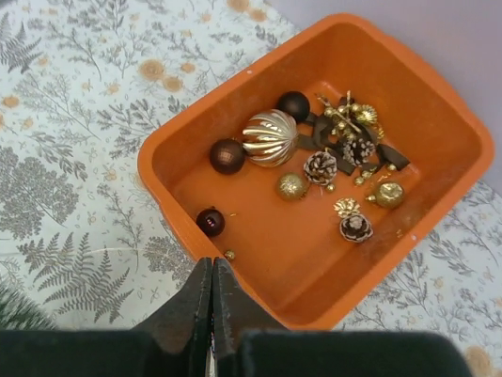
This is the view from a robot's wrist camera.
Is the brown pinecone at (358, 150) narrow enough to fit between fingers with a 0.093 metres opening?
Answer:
yes
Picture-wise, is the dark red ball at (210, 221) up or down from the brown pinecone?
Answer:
down
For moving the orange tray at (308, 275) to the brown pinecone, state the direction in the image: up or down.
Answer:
up
